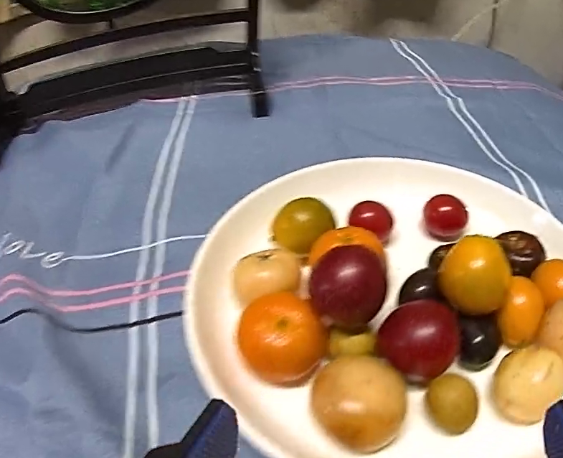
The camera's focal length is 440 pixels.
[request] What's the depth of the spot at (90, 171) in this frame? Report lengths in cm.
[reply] 39.7cm.
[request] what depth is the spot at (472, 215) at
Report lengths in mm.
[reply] 304mm.
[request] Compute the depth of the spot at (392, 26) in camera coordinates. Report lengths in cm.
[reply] 109.2cm.
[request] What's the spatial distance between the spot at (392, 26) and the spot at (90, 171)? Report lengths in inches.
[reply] 38.3in.
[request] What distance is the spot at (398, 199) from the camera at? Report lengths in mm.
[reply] 323mm.
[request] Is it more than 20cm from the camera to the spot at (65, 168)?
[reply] Yes.
